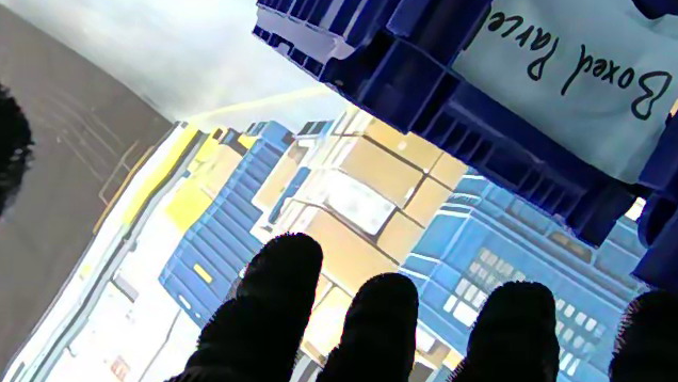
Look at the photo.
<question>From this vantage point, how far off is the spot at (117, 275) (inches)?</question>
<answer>28.3 in</answer>
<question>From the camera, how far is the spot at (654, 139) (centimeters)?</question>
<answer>32.6 cm</answer>
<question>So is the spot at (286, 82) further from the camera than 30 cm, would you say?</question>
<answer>yes</answer>
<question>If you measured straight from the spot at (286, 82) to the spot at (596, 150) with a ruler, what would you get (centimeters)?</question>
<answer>42.6 cm</answer>
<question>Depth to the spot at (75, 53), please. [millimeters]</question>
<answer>864 mm</answer>
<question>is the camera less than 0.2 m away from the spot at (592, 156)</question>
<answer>no</answer>
